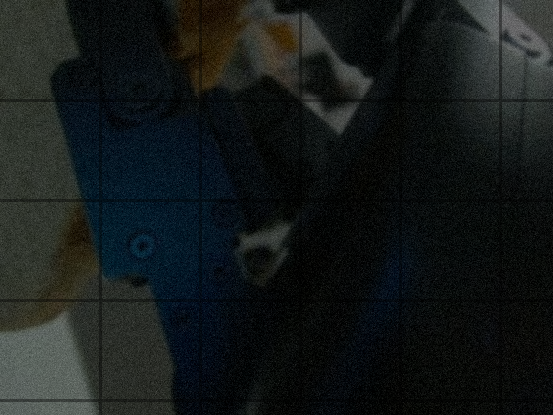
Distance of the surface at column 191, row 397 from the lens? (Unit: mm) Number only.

74

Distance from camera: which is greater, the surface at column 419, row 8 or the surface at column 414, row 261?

surface at column 419, row 8

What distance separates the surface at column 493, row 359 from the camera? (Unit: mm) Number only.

57

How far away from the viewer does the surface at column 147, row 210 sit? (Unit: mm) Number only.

75

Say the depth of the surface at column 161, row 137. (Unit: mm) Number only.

76

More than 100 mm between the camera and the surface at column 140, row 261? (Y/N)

N.

